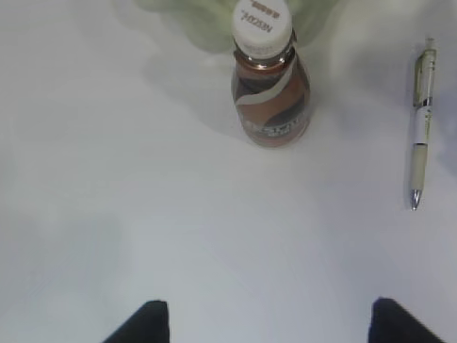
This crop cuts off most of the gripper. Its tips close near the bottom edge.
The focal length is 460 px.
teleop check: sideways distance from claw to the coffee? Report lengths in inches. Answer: right by 0.1 in
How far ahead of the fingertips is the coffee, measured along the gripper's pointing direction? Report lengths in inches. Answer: 8.1 in
